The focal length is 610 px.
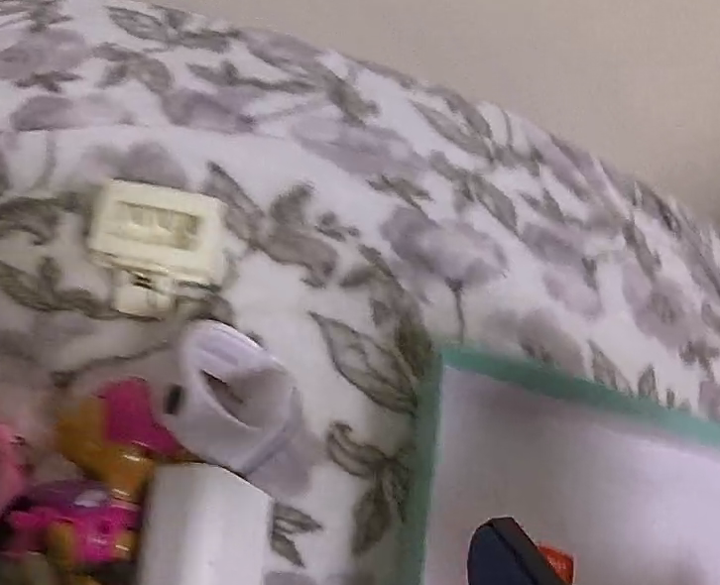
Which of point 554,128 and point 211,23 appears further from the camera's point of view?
point 554,128

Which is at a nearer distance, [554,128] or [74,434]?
[74,434]

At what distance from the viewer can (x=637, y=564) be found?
243mm

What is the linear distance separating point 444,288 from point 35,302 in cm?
18.8

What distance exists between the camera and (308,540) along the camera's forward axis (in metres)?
0.208

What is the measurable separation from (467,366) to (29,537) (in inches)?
6.96

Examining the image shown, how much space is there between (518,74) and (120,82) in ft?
0.882

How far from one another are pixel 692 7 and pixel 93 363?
437 millimetres

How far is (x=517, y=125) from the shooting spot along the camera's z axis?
41.3 cm

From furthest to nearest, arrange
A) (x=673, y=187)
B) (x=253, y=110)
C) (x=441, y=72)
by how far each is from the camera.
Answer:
(x=673, y=187), (x=441, y=72), (x=253, y=110)

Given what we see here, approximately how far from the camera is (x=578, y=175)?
40.4 centimetres

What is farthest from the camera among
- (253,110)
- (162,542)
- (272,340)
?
(253,110)

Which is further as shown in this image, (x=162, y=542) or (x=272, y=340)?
(x=272, y=340)

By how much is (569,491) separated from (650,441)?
2.50 inches

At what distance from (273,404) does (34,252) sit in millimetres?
129

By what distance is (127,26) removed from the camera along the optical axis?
0.358 m

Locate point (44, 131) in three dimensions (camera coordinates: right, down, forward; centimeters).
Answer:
(-15.5, -8.6, 27.2)

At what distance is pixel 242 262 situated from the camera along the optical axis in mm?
269

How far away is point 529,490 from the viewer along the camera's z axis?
24.7 centimetres

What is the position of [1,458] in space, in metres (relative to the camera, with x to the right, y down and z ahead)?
(-0.119, 0.055, 0.174)

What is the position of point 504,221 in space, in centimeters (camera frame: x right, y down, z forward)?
(8.4, -4.1, 34.5)

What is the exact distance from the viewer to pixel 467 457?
0.807ft

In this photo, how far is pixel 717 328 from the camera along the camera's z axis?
1.204 feet
